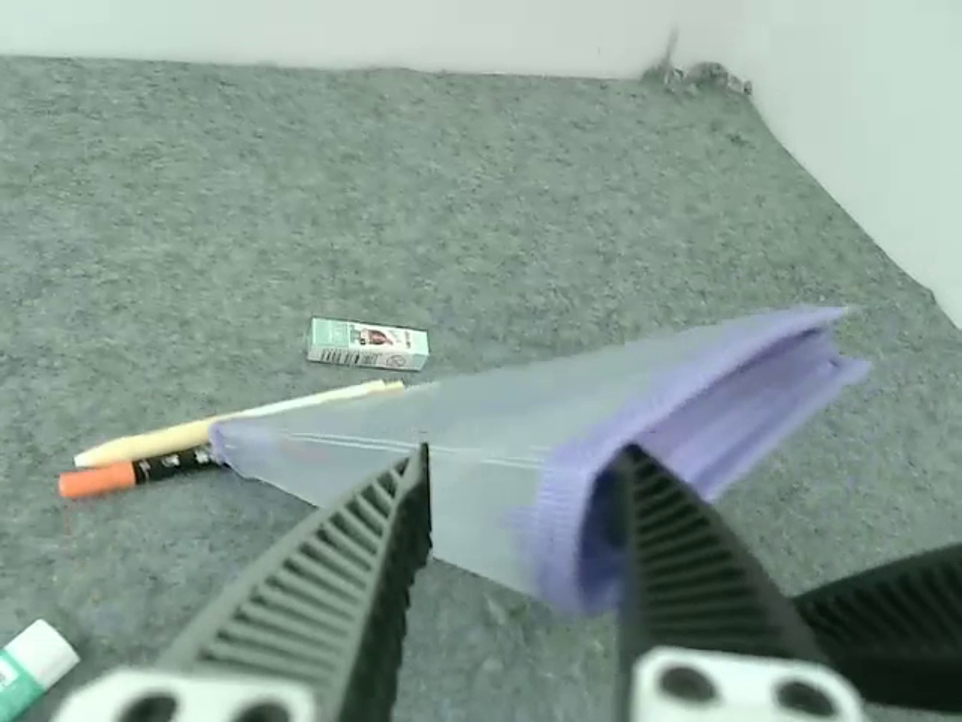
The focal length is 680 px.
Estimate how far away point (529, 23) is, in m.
0.551
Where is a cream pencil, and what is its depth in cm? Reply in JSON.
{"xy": [167, 439], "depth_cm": 28.4}
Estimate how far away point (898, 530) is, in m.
0.412
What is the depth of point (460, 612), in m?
0.290
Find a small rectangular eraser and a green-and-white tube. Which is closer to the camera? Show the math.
Small rectangular eraser: at (367, 345), depth ≈ 33.8 cm
Green-and-white tube: at (30, 662), depth ≈ 21.1 cm
Depths: 21.1 < 33.8
Answer: green-and-white tube
